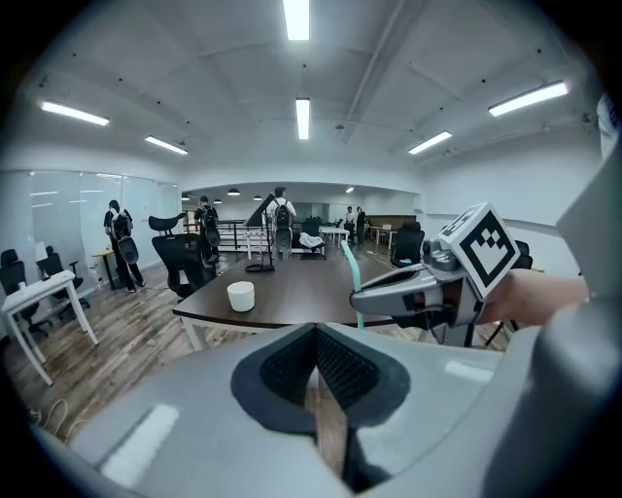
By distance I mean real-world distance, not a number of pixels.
Can you estimate how far pixel (315, 266) is from pixel (263, 329)? -> 0.67 meters
Depth comparison between pixel (243, 194) and pixel (427, 166): which is farther? -> Pixel (243, 194)
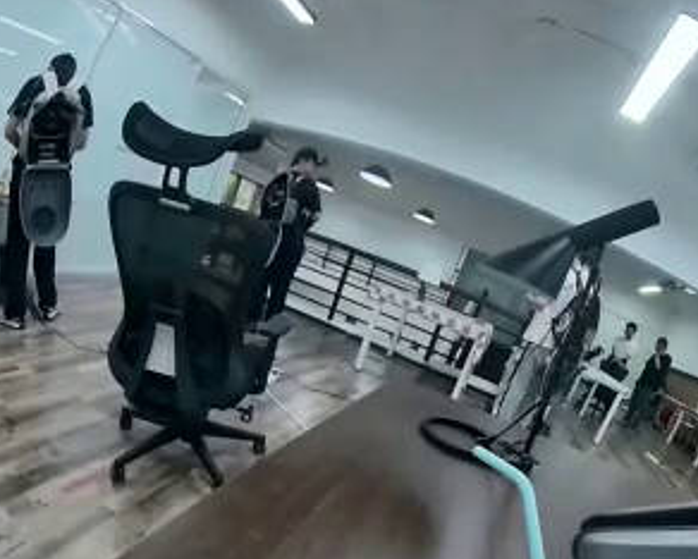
Can you estimate how far pixel (591, 481) is from pixel (455, 101)? -> 3.97 meters
Depth comparison between pixel (455, 101) and pixel (668, 249): which is farther? -> Pixel (455, 101)
